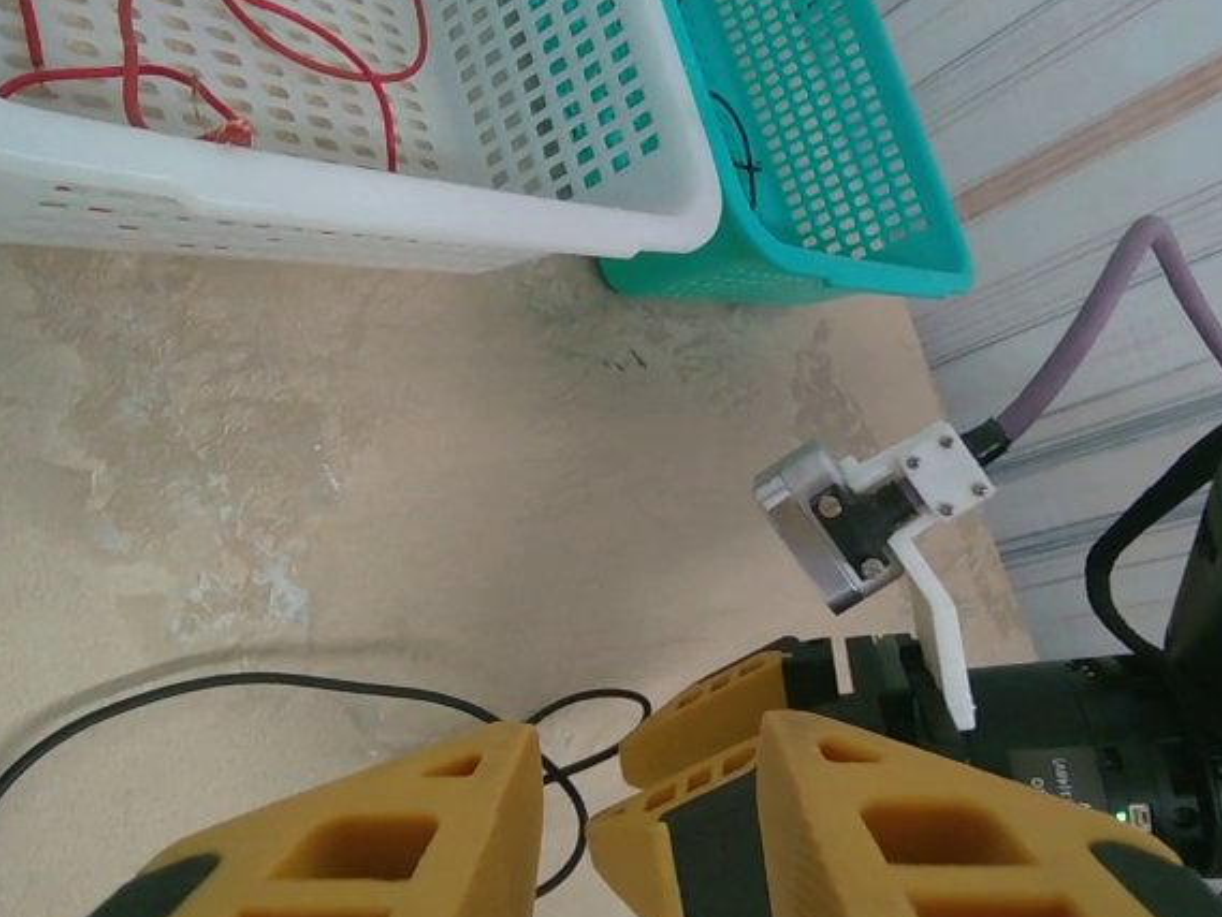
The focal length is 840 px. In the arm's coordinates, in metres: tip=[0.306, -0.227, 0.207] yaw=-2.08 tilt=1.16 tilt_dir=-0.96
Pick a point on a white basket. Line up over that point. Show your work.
White basket: at (550, 127)
Spot straight below the gripper: (120, 837)
Error right in the image ≈ 0.070 m
Error up in the image ≈ 0.270 m
Image right, in the arm's axes = (cos(yaw), sin(yaw)) = (cos(-2.08), sin(-2.08)) = (-0.487, -0.873)
Image up, in the arm's axes = (-sin(yaw), cos(yaw)) = (0.873, -0.487)
Move = error right · image right + error up · image up = 0.070 · (-0.487, -0.873) + 0.270 · (0.873, -0.487) = (0.202, -0.193) m
New position = tip + move = (0.306, -0.227) + (0.202, -0.193) = (0.508, -0.420) m
Length of the move = √(0.202² + (-0.193)²) = 0.279 m
Lined up to begin with (within 0.02 m)? 0.279 ≥ 0.02, so no
